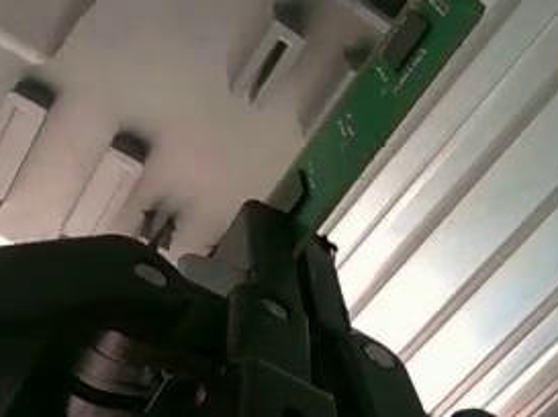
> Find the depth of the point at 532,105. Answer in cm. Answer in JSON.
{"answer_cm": 37.0}
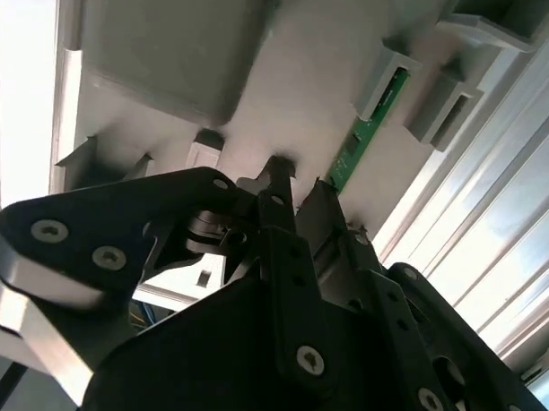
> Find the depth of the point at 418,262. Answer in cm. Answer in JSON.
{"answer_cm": 27.0}
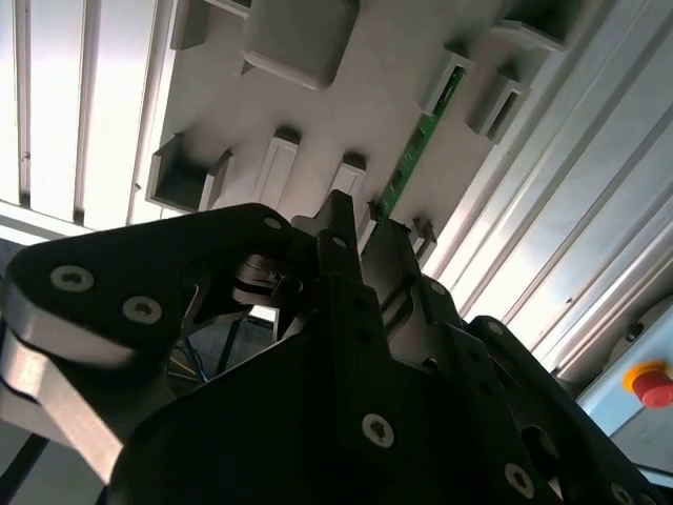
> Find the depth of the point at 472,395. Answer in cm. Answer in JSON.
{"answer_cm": 8.1}
